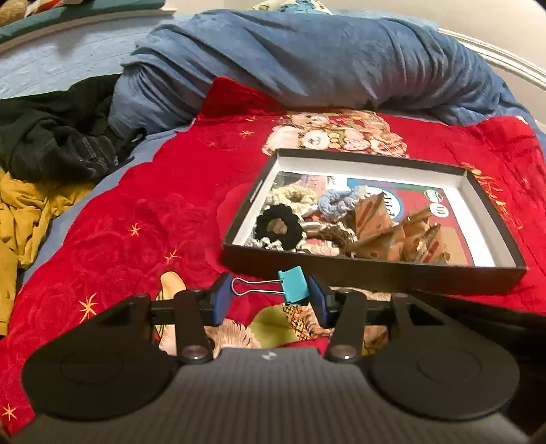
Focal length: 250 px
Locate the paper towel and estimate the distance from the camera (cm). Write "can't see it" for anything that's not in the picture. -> can't see it
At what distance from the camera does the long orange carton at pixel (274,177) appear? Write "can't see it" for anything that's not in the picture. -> can't see it
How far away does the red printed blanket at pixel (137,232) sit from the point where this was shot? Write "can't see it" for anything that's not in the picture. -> 30 cm
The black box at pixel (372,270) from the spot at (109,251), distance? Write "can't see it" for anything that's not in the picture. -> 29 cm
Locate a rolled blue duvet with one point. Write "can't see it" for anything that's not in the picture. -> (324,65)
